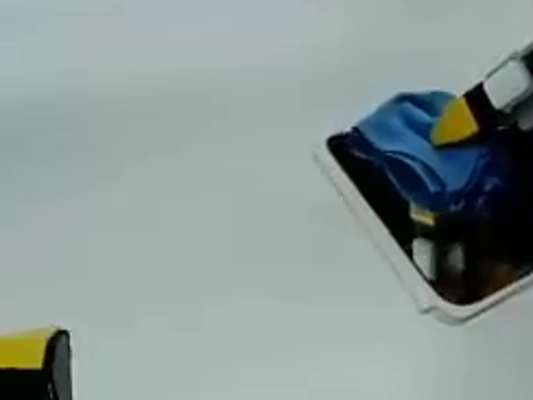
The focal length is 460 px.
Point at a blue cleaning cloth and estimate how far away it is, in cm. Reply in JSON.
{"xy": [451, 182], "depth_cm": 30.2}
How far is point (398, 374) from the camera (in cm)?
21.8
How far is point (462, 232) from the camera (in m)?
0.299
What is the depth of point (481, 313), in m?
0.254
